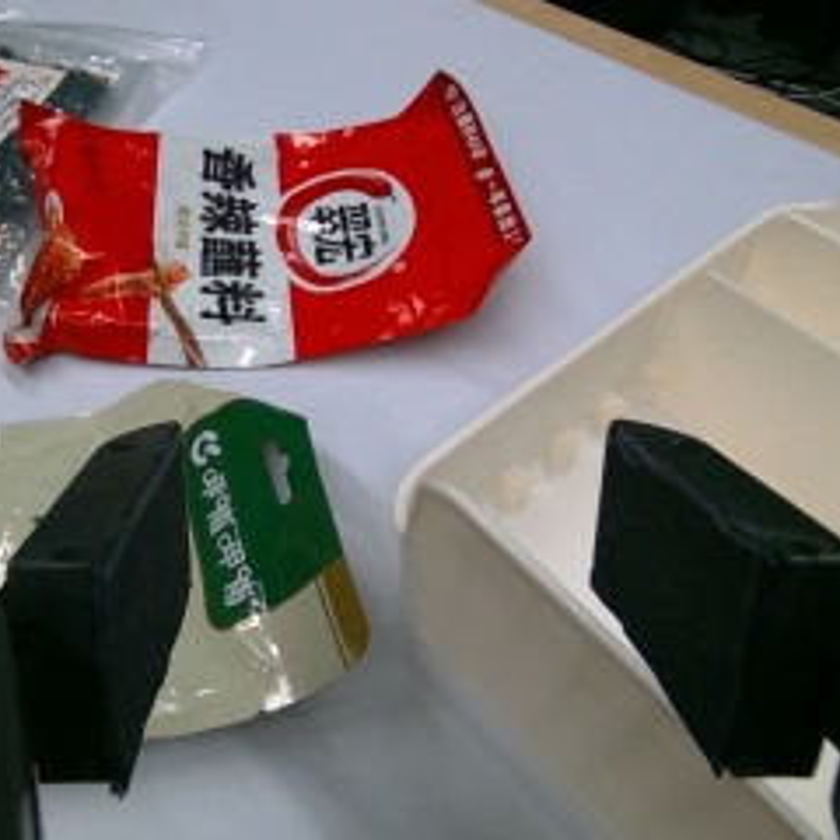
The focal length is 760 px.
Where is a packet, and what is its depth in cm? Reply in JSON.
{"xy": [285, 250], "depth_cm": 34.2}
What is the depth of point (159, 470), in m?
0.086
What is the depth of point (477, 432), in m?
0.215
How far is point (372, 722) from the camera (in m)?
0.216
